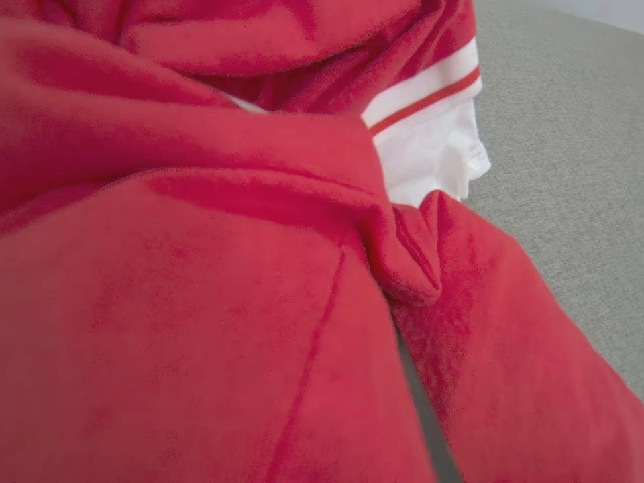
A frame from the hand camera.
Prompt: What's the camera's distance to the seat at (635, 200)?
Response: roughly 152 mm

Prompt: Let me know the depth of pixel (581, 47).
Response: roughly 205 mm

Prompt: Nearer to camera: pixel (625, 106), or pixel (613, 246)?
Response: pixel (613, 246)

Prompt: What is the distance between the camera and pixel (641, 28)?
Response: roughly 549 mm

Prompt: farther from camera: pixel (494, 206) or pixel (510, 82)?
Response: pixel (510, 82)

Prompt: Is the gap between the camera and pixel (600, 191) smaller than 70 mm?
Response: no

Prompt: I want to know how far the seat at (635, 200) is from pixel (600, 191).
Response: roughly 24 mm

